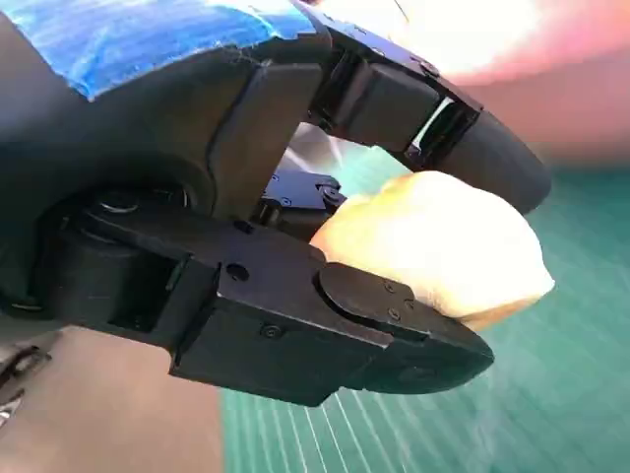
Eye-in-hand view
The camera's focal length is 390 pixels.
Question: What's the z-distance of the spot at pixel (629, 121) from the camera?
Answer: 6.4 inches

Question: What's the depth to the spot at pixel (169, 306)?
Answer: 2.5 inches

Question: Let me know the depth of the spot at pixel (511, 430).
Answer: 5.7 inches

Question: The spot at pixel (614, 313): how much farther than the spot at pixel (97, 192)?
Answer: 3.8 inches

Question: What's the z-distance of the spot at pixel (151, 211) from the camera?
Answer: 2.4 inches

